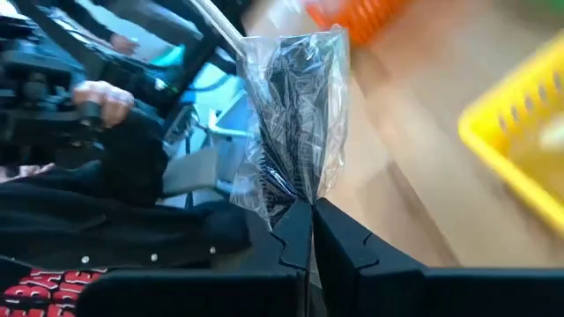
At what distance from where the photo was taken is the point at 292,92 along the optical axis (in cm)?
11.3

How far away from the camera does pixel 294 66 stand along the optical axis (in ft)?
0.37

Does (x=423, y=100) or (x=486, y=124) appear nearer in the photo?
(x=486, y=124)

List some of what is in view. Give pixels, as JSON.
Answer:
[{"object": "clear wrap", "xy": [300, 132]}]

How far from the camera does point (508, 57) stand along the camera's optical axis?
0.633ft

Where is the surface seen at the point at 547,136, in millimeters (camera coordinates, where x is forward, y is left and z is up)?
(142, -131, 11)

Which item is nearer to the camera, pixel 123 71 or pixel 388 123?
pixel 388 123

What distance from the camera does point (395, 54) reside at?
260mm

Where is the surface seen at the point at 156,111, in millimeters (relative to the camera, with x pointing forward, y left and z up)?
(609, 281, 101)

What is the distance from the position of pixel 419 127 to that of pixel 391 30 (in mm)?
112

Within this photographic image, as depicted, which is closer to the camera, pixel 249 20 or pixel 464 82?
pixel 464 82

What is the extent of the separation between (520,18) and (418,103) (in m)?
0.08

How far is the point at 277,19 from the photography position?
43.7 centimetres

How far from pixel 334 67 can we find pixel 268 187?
2.16 inches

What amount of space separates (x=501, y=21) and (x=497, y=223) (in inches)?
5.72

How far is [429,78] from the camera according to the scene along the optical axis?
229mm

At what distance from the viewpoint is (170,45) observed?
1.904ft

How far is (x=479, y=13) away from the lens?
0.712 ft
